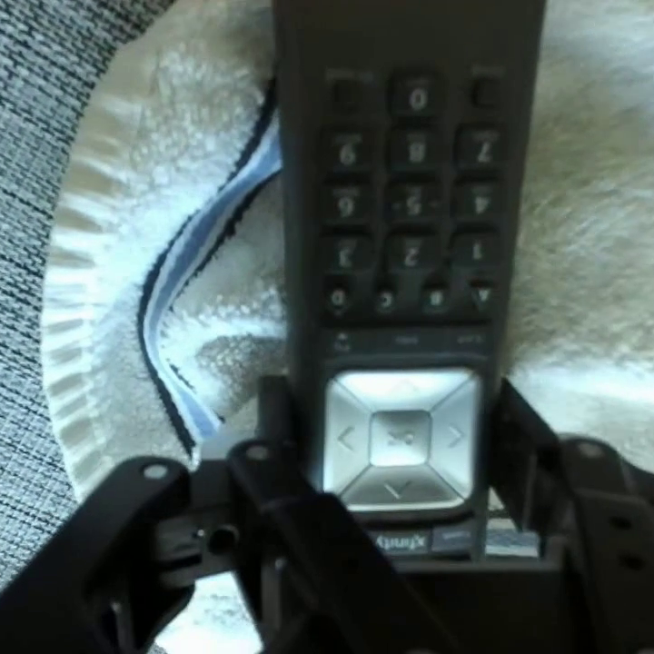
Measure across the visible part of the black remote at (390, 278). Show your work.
Real span ≈ 4.5 cm
Edges: (287, 278), (510, 278)
Span in the image = 510 - 287 = 223 px
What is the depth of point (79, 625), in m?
0.08
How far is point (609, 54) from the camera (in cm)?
14.1
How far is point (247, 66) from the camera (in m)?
0.14
